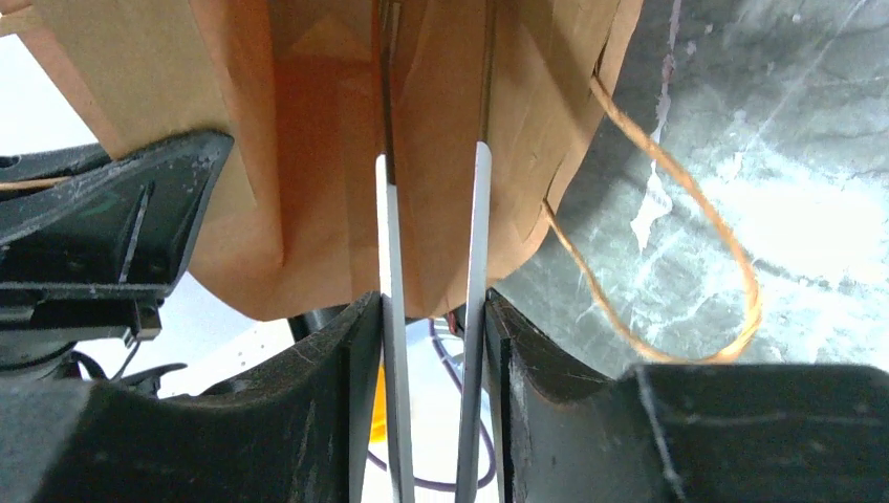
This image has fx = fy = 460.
is the bag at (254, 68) left of the jaws
(Y/N) -> Y
How far ahead, along the approach direction, is the bag from the gripper fingers (meters)? -> In the pointing direction, the distance still to close between the jaws and the bag is 0.11 m.
